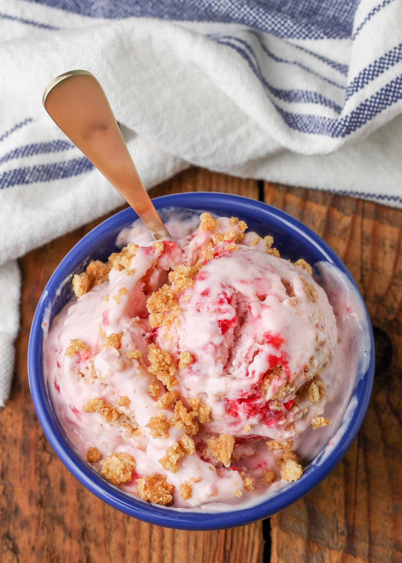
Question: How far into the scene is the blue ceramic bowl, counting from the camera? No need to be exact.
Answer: 0.29 meters or so.

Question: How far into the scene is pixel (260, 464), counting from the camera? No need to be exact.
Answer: 0.27 meters or so.

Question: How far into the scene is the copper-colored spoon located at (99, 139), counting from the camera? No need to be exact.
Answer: 0.25 meters or so.

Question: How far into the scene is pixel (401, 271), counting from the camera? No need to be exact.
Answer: 0.34 meters or so.

